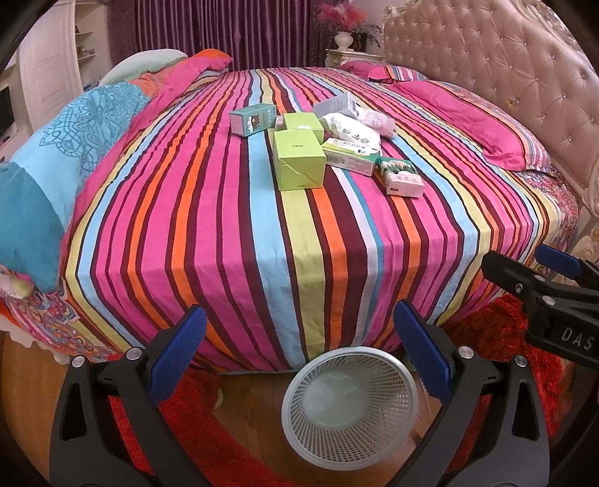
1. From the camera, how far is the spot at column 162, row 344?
~7.5 cm
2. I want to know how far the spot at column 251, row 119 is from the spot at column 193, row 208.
~21.7 cm
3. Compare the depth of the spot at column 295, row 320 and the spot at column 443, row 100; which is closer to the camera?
the spot at column 295, row 320
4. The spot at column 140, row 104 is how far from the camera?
~46.2 cm
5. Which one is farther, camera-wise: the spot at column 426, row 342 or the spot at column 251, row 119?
the spot at column 251, row 119
